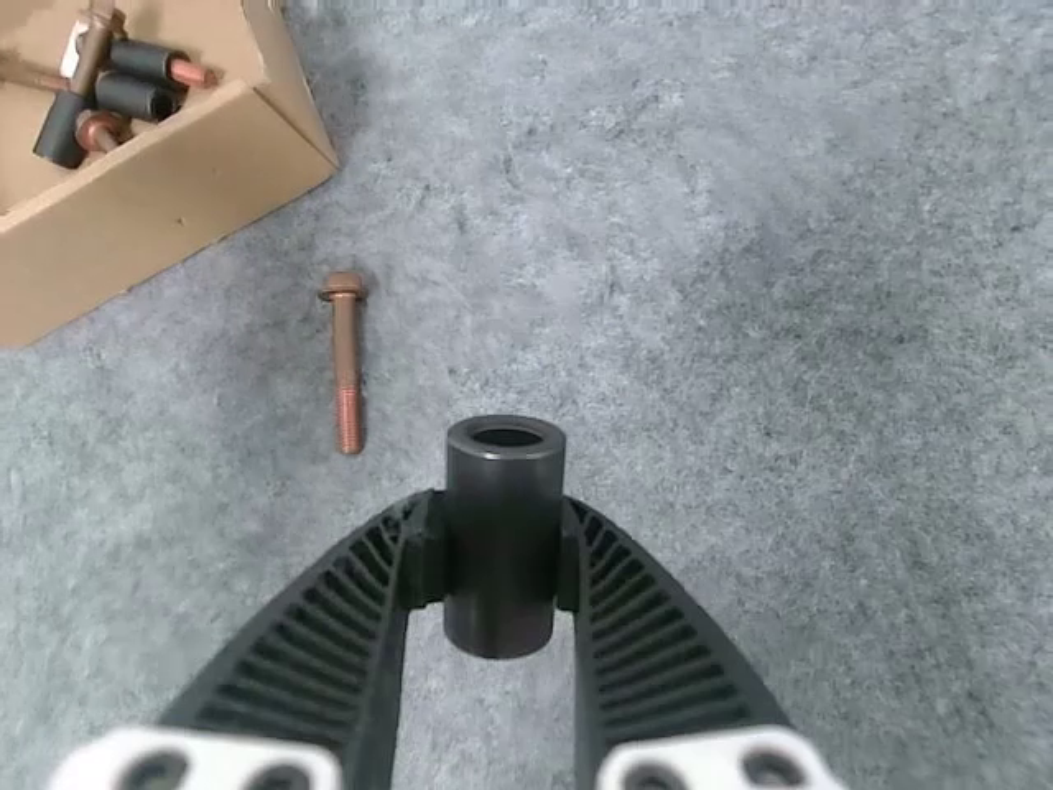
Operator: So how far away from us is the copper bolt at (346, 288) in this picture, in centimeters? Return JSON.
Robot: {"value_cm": 30.3}
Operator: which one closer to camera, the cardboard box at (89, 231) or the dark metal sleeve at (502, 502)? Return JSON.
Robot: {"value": "dark metal sleeve"}
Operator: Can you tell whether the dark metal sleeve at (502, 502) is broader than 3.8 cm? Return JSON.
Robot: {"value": false}
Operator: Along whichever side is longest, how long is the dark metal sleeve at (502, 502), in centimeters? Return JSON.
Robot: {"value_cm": 4.2}
